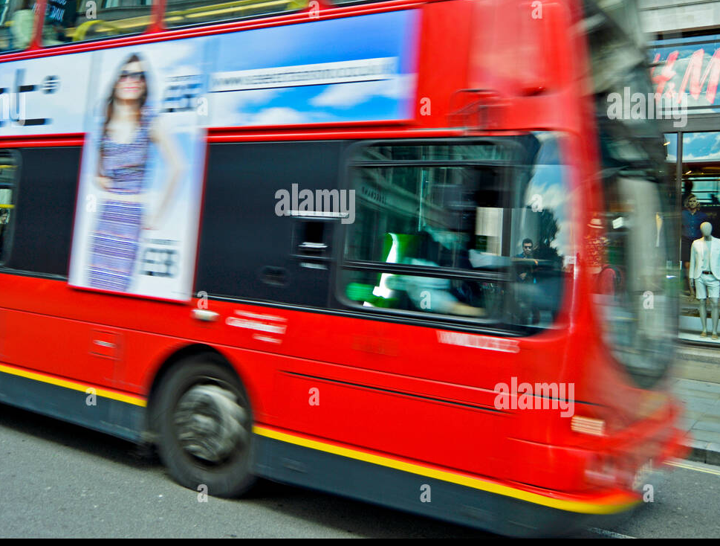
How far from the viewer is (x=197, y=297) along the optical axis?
5.10 meters

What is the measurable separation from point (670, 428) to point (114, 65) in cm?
459

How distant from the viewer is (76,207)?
581 centimetres

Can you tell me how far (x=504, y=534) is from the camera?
3.93 meters

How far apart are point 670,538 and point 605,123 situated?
8.71ft

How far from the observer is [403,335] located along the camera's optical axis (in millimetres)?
4233

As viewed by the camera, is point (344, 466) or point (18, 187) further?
point (18, 187)

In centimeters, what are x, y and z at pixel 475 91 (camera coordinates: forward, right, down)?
(407, 62, -97)

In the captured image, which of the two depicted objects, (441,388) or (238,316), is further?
(238,316)

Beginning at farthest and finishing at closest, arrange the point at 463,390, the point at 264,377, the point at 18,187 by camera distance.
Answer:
the point at 18,187
the point at 264,377
the point at 463,390

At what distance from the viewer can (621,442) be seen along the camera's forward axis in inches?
159

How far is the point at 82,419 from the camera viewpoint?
18.7 feet

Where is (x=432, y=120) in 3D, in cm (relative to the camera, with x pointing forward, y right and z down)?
(418, 40, -84)

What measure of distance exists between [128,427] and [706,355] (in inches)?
386

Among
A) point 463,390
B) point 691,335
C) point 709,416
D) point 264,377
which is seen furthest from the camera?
point 691,335

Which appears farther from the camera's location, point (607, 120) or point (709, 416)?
point (709, 416)

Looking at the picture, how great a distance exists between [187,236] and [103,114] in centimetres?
131

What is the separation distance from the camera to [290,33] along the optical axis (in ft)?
15.7

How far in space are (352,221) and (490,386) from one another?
1234 millimetres

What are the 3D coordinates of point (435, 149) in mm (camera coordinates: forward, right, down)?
(4162, 409, -679)

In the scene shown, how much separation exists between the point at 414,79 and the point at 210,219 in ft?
5.64

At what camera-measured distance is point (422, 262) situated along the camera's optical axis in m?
4.18

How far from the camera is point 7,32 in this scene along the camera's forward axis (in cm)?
641
